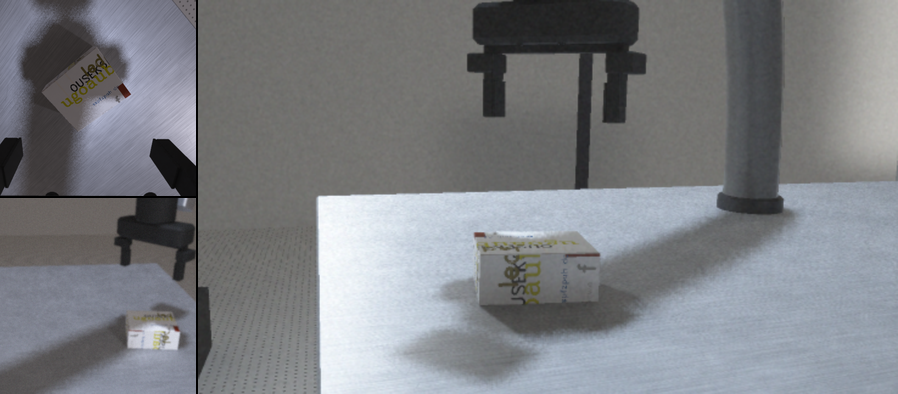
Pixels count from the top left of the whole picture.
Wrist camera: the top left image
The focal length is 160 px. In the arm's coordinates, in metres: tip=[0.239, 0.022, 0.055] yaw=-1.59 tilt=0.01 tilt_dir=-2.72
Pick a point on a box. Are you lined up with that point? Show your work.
Box: pixel (86, 89)
Spot straight below the gripper: (81, 101)
Offset right in the image ≈ 0.006 m
Offset up in the image ≈ 0.016 m
Image right, in the arm's axes = (cos(yaw), sin(yaw)) = (cos(-1.59), sin(-1.59)) = (-0.019, -1.000)
Image up, in the arm's axes = (-sin(yaw), cos(yaw)) = (1.000, -0.019)
Move = offset right · image right + offset up · image up = 0.006 · (-0.019, -1.000) + 0.016 · (1.000, -0.019) = (0.016, -0.006) m
Goal = tip + move = (0.239, 0.022) + (0.016, -0.006) = (0.255, 0.016) m
Distance to move = √(0.016² + (-0.006)²) = 0.017 m
Lined up (within 0.02 m)? 0.017 < 0.02, so yes
